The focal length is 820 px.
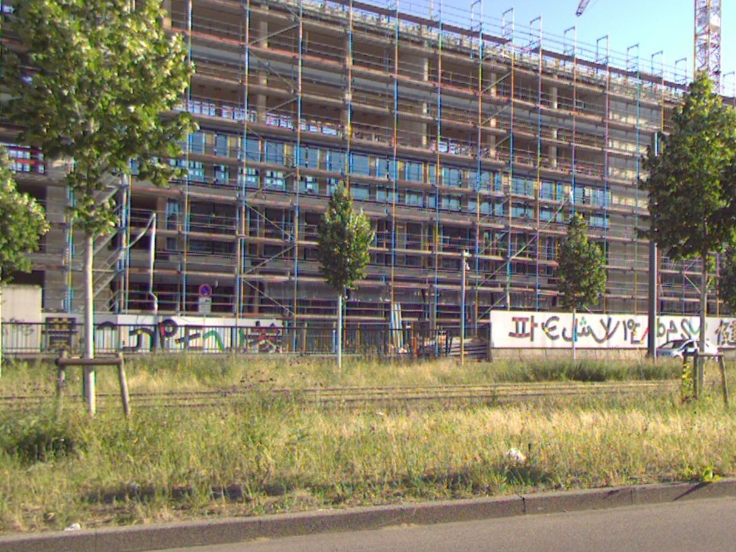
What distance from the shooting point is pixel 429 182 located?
5116cm

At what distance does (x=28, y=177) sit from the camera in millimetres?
41655

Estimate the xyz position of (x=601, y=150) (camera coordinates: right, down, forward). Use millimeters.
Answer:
(17553, -9049, 60252)

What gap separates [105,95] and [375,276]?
1584 inches

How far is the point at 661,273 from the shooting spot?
62473 millimetres

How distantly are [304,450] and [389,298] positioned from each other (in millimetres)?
41200

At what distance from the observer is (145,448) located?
27.0 ft

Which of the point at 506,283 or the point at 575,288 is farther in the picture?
the point at 506,283

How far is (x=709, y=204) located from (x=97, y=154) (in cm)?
972

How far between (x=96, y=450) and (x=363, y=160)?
43.0 metres

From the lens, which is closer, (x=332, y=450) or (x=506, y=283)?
(x=332, y=450)

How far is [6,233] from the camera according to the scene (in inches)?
890

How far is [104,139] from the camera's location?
30.7 feet

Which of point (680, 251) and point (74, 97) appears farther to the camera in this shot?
point (680, 251)

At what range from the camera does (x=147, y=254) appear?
4293 cm

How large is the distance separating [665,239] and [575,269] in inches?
729

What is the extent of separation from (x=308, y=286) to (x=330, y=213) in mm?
21229

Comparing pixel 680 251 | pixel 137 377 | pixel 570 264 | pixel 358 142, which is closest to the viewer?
pixel 680 251

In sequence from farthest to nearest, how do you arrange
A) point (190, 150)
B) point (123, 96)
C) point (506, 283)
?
point (506, 283) > point (190, 150) > point (123, 96)

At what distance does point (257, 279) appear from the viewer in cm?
4768

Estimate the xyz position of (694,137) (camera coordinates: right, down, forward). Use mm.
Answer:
(5565, -2261, 13549)

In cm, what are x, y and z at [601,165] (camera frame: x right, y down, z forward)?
(1763, -793, 6040)

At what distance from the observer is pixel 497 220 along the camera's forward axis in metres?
53.4
